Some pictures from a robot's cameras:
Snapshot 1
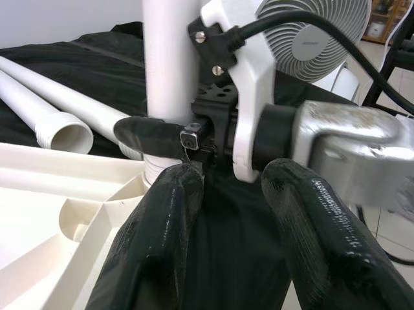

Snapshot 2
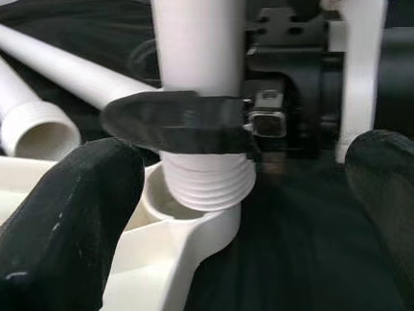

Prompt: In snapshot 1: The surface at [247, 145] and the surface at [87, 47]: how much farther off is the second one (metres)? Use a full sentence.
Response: How much farther the surface at [87, 47] is than the surface at [247, 145] from the camera: 0.408 m.

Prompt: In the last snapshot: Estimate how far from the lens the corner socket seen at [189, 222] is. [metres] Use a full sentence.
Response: The range from the camera to the corner socket seen at [189, 222] is 0.201 m.

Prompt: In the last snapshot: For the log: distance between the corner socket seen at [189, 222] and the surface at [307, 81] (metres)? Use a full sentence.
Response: The distance from the corner socket seen at [189, 222] to the surface at [307, 81] is 0.100 m.

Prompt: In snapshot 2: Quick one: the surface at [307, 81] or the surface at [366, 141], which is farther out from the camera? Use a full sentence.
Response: Between the surface at [366, 141] and the surface at [307, 81], the more distant from the lens is the surface at [307, 81].

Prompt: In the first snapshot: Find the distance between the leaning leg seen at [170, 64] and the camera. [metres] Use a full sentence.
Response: The camera is separated from the leaning leg seen at [170, 64] by 0.164 m.

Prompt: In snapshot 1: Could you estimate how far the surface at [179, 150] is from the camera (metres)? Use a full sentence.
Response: In camera coordinates, the surface at [179, 150] has a depth of 0.173 m.

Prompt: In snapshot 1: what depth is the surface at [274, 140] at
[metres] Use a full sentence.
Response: The surface at [274, 140] appears at a camera distance of 0.148 m.

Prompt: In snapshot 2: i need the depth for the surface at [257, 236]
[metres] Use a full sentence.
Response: The estimated depth of the surface at [257, 236] from the camera is 0.235 m.

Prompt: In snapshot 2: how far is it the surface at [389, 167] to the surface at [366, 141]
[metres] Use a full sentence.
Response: A straight line from the surface at [389, 167] to the surface at [366, 141] would be 0.016 m long.

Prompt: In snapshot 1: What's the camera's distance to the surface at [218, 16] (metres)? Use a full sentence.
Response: The estimated depth of the surface at [218, 16] from the camera is 0.129 m.

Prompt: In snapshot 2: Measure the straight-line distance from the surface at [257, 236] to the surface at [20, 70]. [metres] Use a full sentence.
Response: The distance separating the surface at [257, 236] and the surface at [20, 70] is roughly 0.325 m.

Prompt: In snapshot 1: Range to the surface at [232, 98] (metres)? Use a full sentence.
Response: As far as I can tell, the surface at [232, 98] is 0.160 m from the camera.

